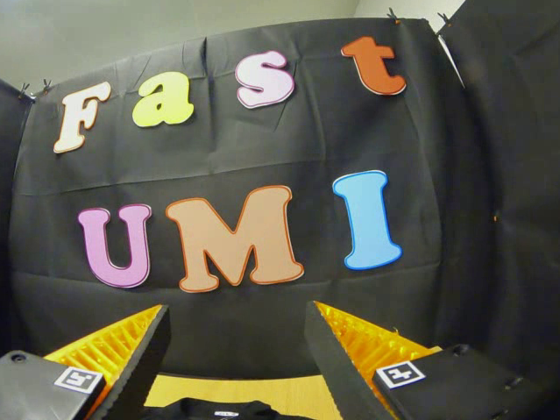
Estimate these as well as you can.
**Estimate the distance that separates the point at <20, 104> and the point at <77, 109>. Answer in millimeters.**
458 millimeters.

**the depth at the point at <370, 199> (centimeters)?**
78.6 centimeters.

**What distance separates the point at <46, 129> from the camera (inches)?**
35.9 inches.

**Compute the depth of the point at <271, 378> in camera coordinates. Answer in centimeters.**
69.5 centimeters.

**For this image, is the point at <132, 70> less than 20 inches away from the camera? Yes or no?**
No.

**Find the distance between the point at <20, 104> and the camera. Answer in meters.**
0.908 meters.

